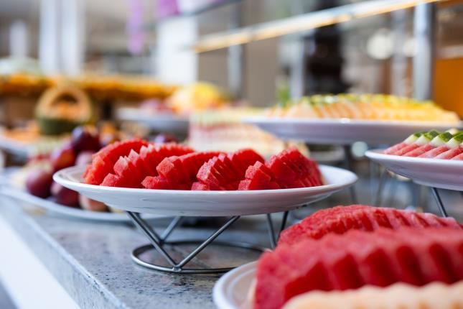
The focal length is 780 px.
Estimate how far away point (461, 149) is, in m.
0.80
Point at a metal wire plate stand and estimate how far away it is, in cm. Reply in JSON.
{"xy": [202, 244], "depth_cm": 85.5}
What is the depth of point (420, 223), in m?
0.70
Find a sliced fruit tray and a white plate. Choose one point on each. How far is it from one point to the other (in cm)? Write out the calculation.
Sliced fruit tray: pixel (202, 180), depth ≈ 81.5 cm
White plate: pixel (206, 197), depth ≈ 77.5 cm
Offset across the image ≈ 1.6 cm
Depth offset = 81.5 - 77.5 = 4.0 cm
Distance = √(offset across the image² + depth offset²) = √(1.6² + 4.0²) = 4.3 cm
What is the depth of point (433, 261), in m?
0.63
